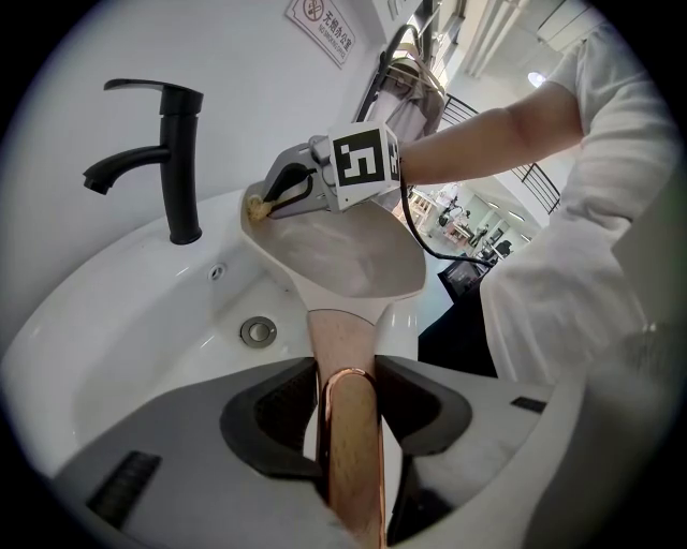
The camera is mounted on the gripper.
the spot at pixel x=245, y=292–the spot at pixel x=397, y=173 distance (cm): 30.8
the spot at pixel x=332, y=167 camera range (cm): 16.7
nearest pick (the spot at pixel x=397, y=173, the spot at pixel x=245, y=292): spot at pixel x=397, y=173
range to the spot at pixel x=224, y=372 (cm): 18.5
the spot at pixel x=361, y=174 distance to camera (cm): 14.9
